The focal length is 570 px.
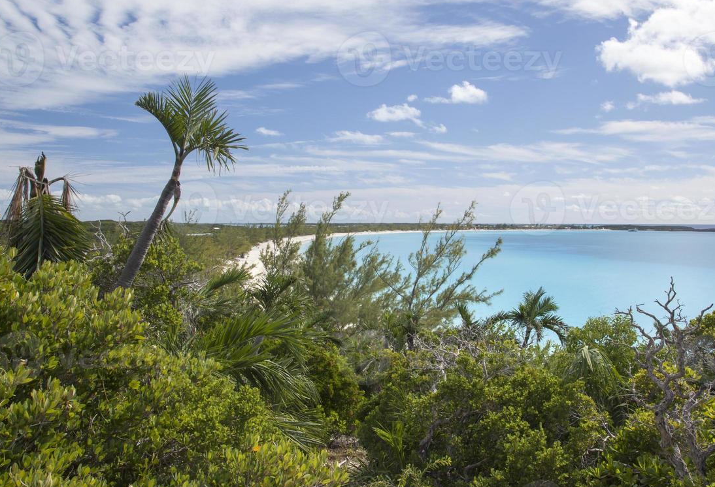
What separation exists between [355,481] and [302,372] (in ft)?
8.49

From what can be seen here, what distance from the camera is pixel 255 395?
14.7ft

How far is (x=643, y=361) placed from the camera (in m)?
4.81

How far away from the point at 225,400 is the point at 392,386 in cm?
282

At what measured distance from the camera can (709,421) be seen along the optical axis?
4.96 metres

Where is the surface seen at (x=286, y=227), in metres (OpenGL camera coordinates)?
(-2.23, 0.51, -18.27)

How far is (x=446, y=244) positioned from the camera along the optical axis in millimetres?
17026

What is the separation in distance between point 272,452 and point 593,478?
351 centimetres

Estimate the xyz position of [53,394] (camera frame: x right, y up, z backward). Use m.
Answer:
(-1.47, -0.73, -2.89)

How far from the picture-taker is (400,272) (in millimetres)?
20504

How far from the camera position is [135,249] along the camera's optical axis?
616 cm

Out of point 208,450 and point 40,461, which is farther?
point 208,450

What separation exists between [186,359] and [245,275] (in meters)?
4.07

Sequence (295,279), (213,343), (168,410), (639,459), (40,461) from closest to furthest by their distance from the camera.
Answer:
(40,461) → (168,410) → (639,459) → (213,343) → (295,279)

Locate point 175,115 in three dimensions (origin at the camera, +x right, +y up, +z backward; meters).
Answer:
(-1.92, 1.36, -6.14)

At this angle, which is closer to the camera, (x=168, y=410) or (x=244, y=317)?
(x=168, y=410)

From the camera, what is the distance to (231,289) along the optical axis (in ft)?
47.6

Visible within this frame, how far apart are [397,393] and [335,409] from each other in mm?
3556

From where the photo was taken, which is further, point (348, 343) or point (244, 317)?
point (348, 343)

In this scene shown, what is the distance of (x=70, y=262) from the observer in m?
4.06

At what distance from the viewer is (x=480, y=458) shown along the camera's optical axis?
5.52m

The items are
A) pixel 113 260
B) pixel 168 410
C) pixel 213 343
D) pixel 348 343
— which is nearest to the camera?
pixel 168 410

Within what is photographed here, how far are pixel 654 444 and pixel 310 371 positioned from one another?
18.6ft
